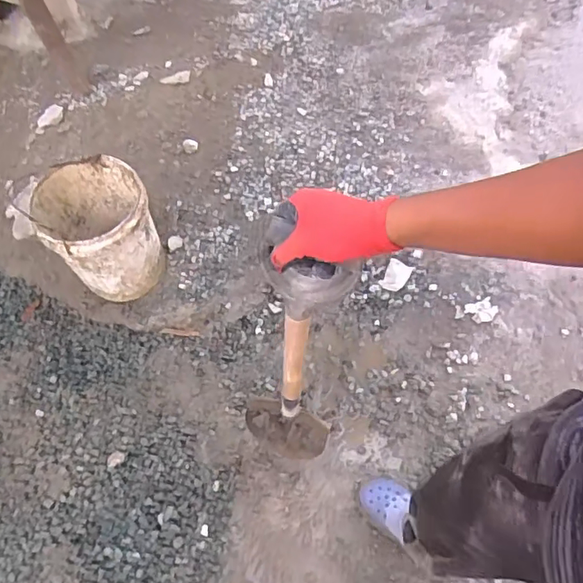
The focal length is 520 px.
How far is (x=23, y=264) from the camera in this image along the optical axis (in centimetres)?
173.7

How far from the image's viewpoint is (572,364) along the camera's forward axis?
4.771 feet

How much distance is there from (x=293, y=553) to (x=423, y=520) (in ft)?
1.89

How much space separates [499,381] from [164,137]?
1.39m

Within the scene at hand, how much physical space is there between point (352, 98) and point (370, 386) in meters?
1.12

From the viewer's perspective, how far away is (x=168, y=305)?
163.5 cm

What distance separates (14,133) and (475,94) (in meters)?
1.71

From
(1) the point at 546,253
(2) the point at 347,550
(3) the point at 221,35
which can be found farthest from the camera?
(3) the point at 221,35

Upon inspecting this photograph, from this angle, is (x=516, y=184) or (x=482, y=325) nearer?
(x=516, y=184)

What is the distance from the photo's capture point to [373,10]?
2233mm

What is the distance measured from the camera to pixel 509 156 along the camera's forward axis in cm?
179.8

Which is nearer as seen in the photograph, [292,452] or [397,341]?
[292,452]

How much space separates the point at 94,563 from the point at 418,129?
1.68 metres

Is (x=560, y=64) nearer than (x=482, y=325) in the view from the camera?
No

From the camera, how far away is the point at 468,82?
1.95 m

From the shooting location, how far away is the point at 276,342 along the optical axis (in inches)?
65.21

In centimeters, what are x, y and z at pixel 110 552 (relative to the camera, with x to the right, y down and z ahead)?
(-43.6, 63.0, 125.0)

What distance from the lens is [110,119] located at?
184.4 centimetres

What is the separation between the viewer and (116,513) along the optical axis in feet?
4.27

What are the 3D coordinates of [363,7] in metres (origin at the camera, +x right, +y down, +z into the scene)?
(0.310, -1.224, 2.236)

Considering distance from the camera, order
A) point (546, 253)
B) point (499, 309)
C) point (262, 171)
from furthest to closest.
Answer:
point (262, 171) → point (499, 309) → point (546, 253)

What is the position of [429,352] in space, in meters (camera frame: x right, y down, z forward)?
(0.413, 0.182, 1.554)

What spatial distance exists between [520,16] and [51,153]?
1886 millimetres
